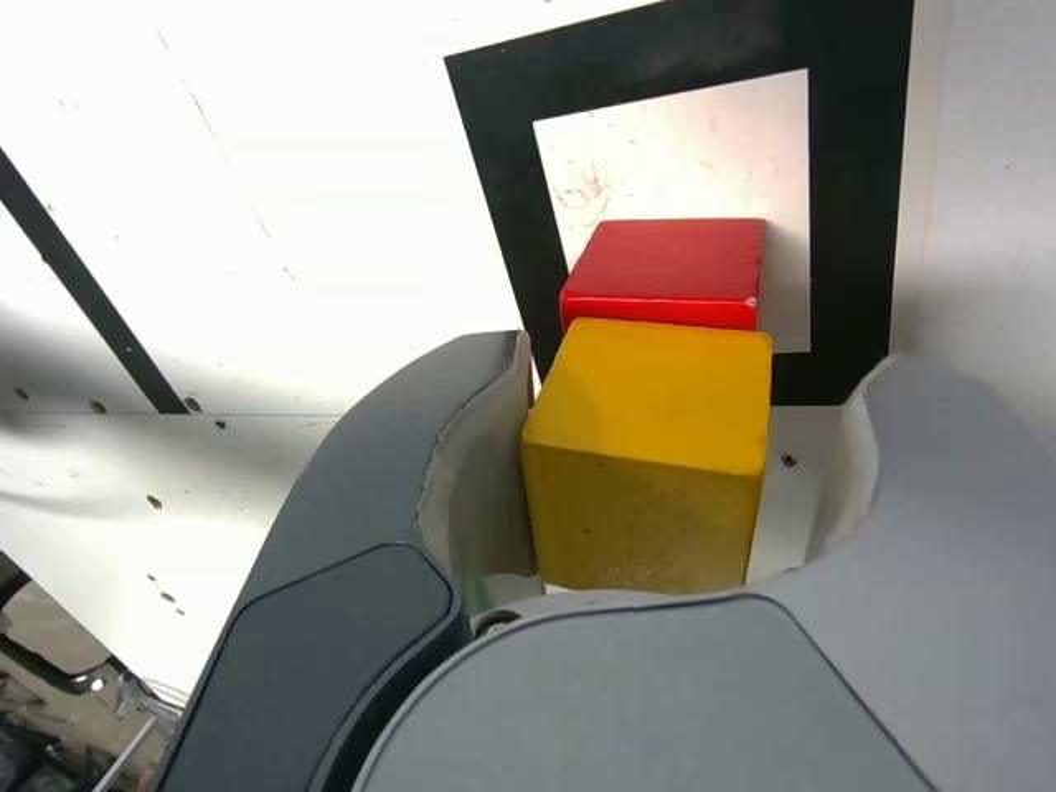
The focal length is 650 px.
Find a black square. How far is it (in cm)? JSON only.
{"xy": [850, 198], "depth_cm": 14.4}
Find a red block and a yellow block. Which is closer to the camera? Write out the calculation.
Red block: at (675, 266), depth: about 14.0 cm
Yellow block: at (636, 436), depth: about 10.7 cm
Comparison: 10.7 < 14.0
Closer: yellow block
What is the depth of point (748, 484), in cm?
9.9
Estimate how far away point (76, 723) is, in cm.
381.0
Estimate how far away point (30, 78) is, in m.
0.20
